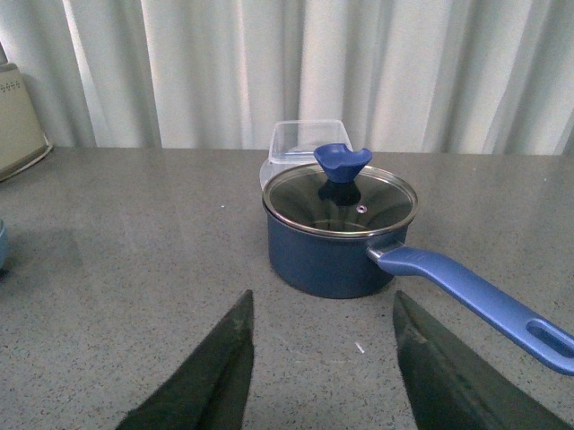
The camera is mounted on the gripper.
Input: Across and up/down, how far is the long blue handle at (x=543, y=339) from where the TCP is pointing (centimetres)?
Output: 14.3 cm to the right, 9.7 cm down
Input: How much distance separates the camera from the long blue handle at (x=543, y=339) (centimetres)?
Output: 20.9 cm
